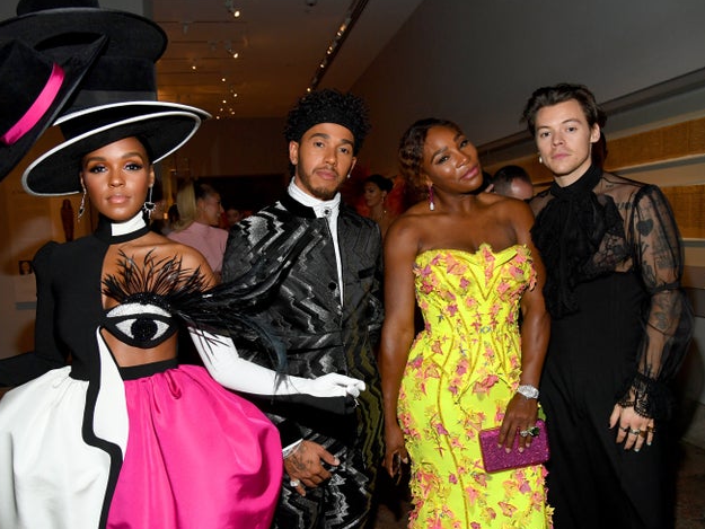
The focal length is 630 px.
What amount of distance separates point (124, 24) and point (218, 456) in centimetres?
119

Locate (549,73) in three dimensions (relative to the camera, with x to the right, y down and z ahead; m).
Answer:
(1.70, -1.64, 5.48)

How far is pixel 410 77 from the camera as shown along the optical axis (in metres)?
9.94

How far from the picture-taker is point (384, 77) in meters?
11.6

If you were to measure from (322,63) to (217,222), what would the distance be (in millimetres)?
7082

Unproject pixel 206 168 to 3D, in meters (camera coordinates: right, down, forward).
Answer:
(-4.04, -2.66, 17.36)

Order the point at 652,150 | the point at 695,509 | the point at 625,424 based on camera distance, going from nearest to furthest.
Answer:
the point at 625,424 → the point at 695,509 → the point at 652,150

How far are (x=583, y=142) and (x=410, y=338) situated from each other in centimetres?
92

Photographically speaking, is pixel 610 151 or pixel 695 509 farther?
pixel 610 151

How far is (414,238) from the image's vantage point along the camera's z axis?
2367 millimetres

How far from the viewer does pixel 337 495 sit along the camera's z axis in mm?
2137

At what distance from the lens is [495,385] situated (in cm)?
228

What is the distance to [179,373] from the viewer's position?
170cm

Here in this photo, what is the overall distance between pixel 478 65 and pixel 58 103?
6192mm

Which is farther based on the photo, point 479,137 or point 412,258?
point 479,137

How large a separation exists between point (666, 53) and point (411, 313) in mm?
2805

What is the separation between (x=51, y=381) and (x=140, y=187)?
1.88 feet

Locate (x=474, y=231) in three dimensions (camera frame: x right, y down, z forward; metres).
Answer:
(0.46, -0.12, 2.39)

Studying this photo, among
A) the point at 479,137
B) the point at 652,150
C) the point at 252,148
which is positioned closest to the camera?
the point at 652,150

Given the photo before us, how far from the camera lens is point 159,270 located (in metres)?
1.67

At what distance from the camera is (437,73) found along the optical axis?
859 centimetres

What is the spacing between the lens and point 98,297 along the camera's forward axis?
1656 millimetres

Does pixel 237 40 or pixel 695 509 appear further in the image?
pixel 237 40
